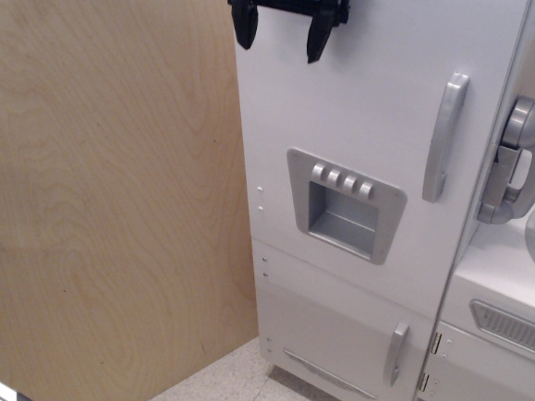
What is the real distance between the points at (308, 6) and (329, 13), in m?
0.020
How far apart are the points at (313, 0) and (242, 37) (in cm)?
6.7
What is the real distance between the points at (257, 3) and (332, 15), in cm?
6.2
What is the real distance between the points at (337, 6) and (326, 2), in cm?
1.4
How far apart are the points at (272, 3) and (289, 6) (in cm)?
1.4
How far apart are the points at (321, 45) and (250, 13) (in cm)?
6.2
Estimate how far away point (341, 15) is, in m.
0.431
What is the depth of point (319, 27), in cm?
43.3
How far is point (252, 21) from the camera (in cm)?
46.4
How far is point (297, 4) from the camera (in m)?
0.433
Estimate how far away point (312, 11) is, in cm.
43.4
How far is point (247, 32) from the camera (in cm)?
45.7
